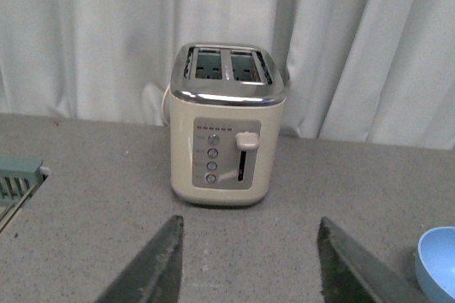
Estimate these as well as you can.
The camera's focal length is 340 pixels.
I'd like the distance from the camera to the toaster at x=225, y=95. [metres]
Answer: about 0.411 metres
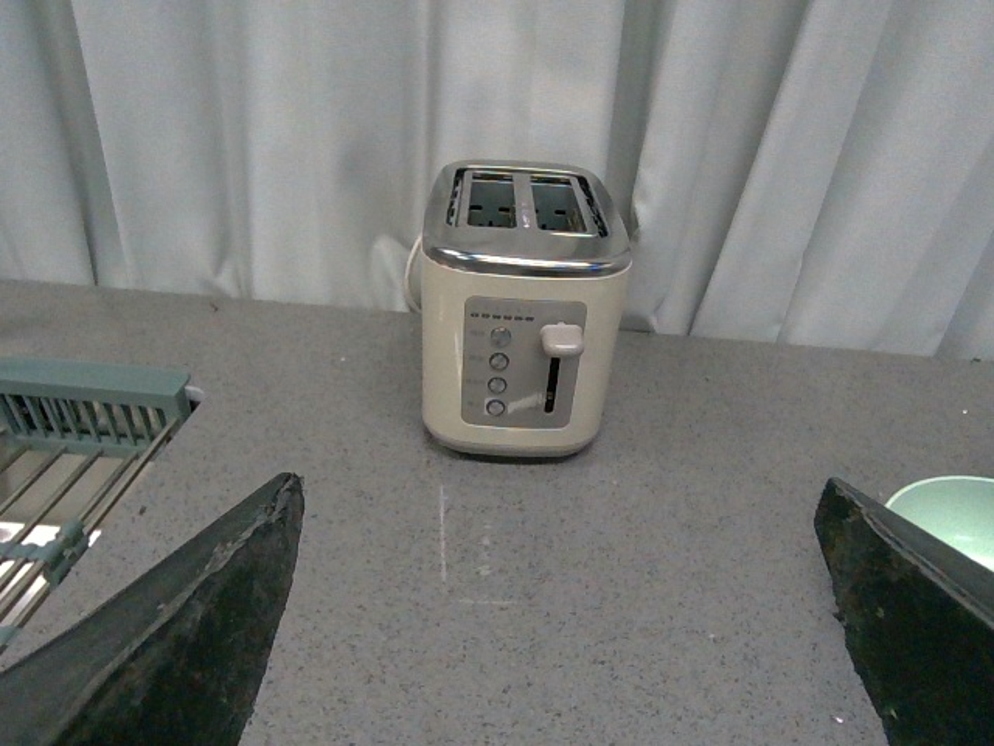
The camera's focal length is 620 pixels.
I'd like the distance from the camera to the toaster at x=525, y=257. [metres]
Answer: about 0.410 metres
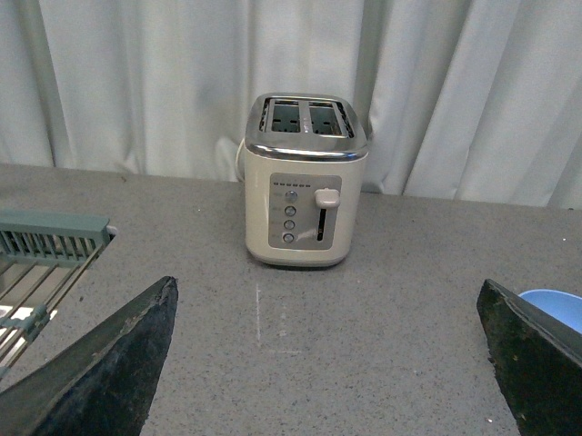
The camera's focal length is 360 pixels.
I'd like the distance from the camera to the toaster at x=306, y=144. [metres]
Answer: about 0.416 metres
